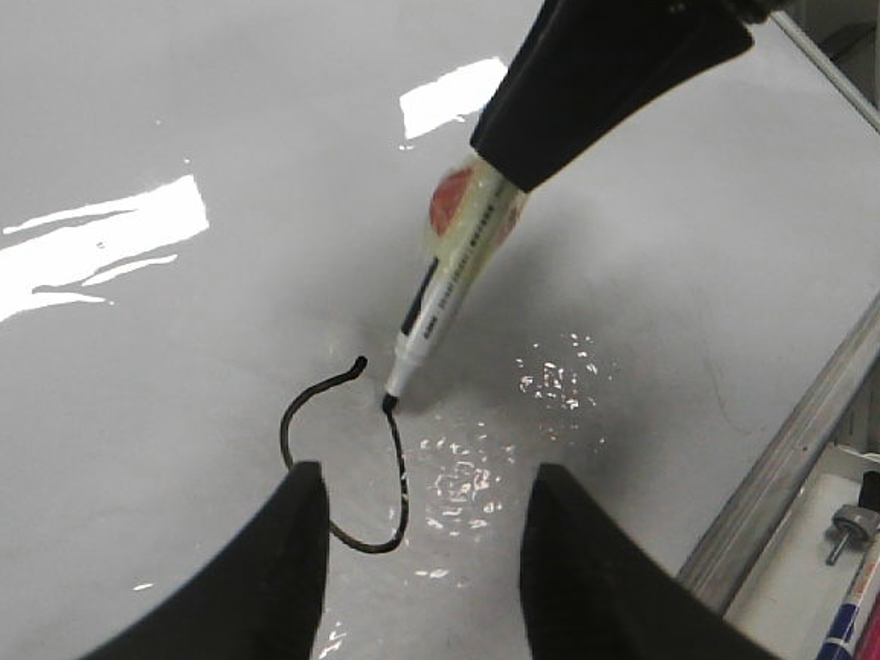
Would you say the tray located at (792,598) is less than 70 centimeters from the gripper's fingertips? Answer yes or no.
Yes
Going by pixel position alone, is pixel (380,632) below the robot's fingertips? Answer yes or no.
Yes
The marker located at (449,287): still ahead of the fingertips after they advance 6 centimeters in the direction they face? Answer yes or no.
Yes
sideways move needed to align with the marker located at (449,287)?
Right: 1.0 centimeters
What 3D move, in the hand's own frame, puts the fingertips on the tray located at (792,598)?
Right: 22.9 centimeters, down: 26.3 centimeters, forward: 27.4 centimeters
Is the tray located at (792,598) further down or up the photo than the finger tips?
Down
